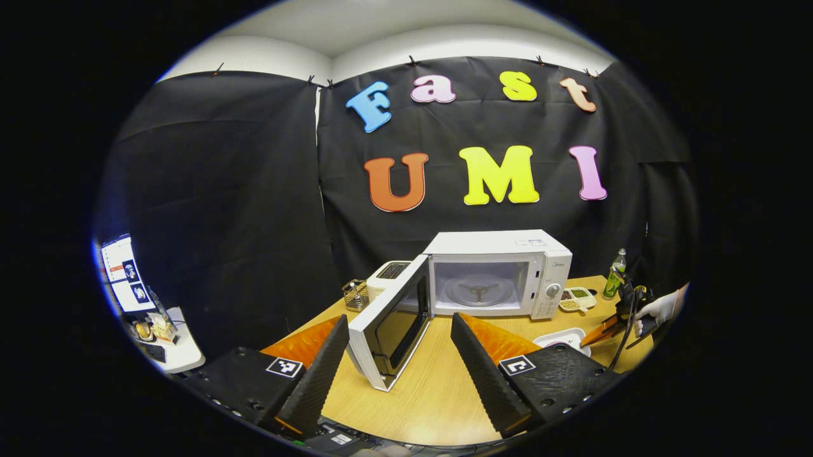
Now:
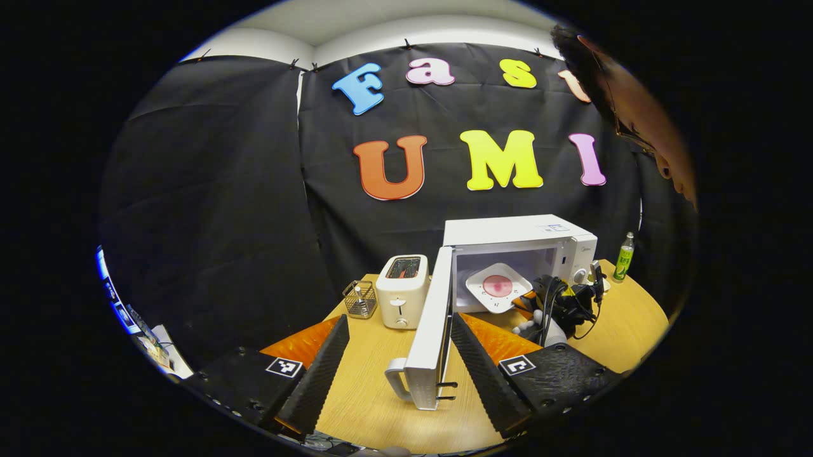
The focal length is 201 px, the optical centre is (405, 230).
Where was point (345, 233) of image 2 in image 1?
[355, 239]
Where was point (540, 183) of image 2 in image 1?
[536, 198]
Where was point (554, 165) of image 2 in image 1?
[551, 180]
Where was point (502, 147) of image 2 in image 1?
[499, 163]
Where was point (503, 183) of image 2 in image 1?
[498, 198]
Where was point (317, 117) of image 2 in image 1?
[333, 133]
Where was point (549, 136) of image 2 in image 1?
[548, 150]
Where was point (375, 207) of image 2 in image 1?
[381, 217]
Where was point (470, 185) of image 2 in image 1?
[466, 200]
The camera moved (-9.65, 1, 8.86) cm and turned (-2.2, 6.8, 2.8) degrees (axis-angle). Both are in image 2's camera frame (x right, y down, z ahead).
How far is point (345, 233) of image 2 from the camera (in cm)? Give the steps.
In image 1: (355, 239)
Lens distortion: small
Without the rotation = (355, 239) rotated by (2.2, -6.8, -2.8) degrees = (329, 235)
Parallax in x = 329 − 345 = -16 px
Pixels from centre = 329 − 405 = -76 px
Depth = (focal length × move right − pixels from centre × move ahead) ÷ parallax = (201 × (-9.65) − (-76) × 8.86) ÷ (-16) = (-1939.65 − (-673.36)) ÷ (-16) = -1266.29 ÷ (-16) = 79.1 cm
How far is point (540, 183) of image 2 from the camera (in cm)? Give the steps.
In image 1: (536, 198)
Lens distortion: too large to triangulate
Depth by eye ≈ 66.9 cm
